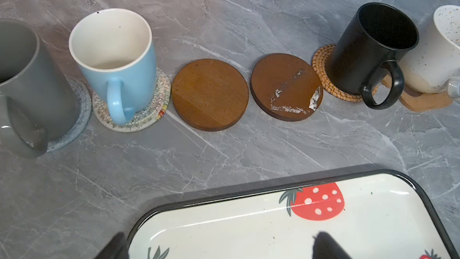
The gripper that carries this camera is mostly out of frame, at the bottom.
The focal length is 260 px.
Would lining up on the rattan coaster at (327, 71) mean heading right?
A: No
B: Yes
B
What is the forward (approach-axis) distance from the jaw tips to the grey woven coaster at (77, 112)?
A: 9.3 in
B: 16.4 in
A
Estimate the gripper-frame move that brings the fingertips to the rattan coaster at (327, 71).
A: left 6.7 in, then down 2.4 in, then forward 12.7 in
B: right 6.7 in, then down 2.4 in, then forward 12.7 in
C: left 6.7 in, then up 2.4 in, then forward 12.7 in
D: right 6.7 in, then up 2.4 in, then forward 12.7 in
B
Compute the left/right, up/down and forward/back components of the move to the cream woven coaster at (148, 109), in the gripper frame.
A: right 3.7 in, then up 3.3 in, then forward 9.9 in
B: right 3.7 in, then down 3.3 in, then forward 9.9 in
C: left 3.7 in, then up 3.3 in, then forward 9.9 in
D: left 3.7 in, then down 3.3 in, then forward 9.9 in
D
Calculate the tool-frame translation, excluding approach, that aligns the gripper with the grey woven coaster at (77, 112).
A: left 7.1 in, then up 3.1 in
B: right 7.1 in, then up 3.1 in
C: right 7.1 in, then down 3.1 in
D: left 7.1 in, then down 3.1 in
D
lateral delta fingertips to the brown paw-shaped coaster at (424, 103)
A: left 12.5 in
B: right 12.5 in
B
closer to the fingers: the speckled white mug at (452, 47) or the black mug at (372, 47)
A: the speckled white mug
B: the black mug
B
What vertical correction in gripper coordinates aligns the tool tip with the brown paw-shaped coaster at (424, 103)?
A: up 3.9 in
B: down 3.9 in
B
